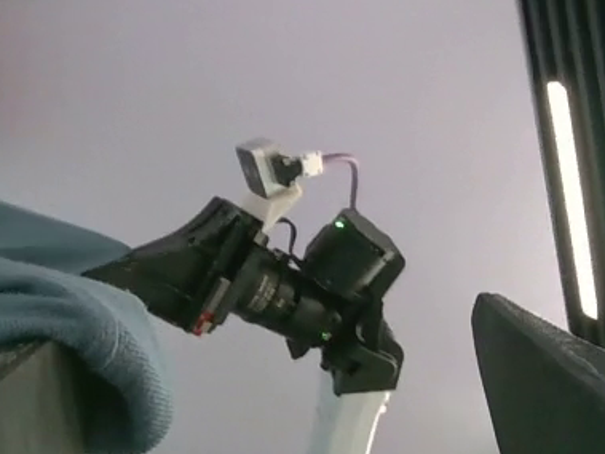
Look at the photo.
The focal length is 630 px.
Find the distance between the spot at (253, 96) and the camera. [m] Roughly 0.935 metres from the viewpoint.
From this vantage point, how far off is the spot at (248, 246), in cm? About 47.0 centimetres.
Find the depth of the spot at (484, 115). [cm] Roughly 99.3 centimetres.
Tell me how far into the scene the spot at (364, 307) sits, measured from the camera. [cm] That's 52.6 centimetres.
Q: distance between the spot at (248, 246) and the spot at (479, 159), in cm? Close to 63.6 centimetres.
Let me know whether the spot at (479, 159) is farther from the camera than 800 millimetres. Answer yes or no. yes
